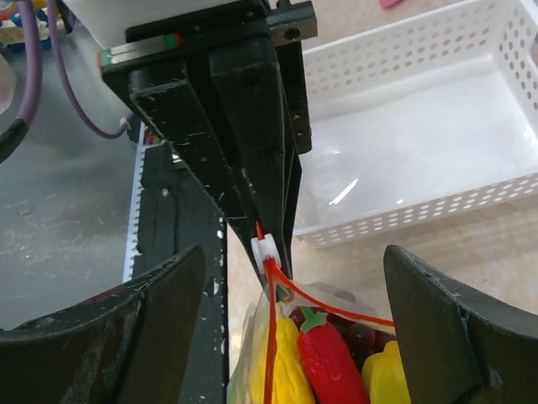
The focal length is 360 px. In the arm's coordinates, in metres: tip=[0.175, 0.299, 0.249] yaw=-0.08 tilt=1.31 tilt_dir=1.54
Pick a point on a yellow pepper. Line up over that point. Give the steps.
Yellow pepper: pixel (292, 387)
Spot straight below the gripper: (344, 324)
Error right in the image ≈ -0.025 m
Error up in the image ≈ -0.053 m
Image right, in the arm's axes = (cos(yaw), sin(yaw)) = (cos(-0.08), sin(-0.08)) = (0.997, -0.080)
Image up, in the arm's axes = (-sin(yaw), cos(yaw)) = (0.080, 0.997)
Move = error right · image right + error up · image up = -0.025 · (0.997, -0.080) + (-0.053) · (0.080, 0.997) = (-0.029, -0.051) m
New position = tip + move = (0.175, 0.299) + (-0.029, -0.051) = (0.146, 0.248) m
Length of the move = √((-0.029)² + (-0.051)²) = 0.059 m
Lined up to begin with (within 0.02 m)? 0.059 ≥ 0.02, so no
